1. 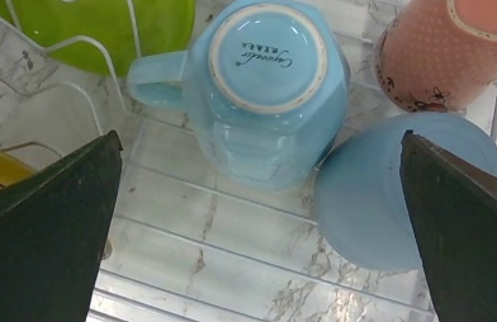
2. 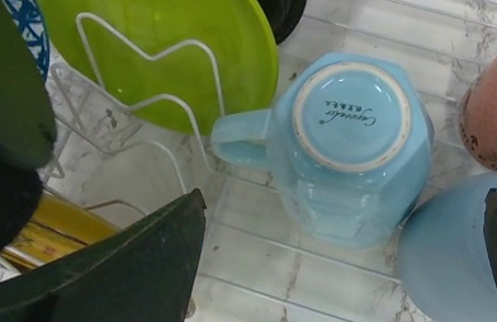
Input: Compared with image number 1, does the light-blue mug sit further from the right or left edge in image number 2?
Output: left
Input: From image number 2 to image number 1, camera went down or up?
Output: down
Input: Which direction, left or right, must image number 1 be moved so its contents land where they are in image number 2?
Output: right
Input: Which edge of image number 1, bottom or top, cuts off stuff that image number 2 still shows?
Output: top
